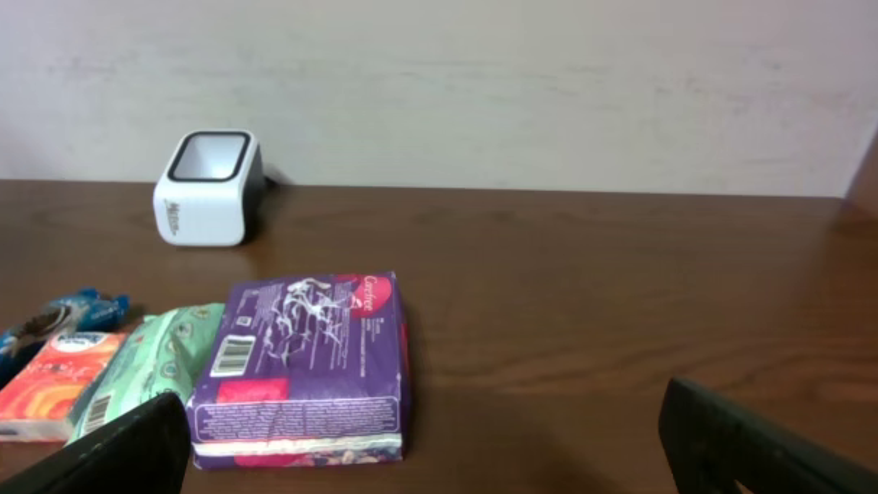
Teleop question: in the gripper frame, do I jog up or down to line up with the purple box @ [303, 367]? down
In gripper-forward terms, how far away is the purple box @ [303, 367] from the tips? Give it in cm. 13.6 cm
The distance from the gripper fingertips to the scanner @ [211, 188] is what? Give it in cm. 41.6 cm
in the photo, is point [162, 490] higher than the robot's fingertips no
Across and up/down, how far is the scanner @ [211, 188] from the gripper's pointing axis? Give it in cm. left: 19.7 cm, then down: 5.4 cm
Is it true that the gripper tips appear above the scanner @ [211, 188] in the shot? no
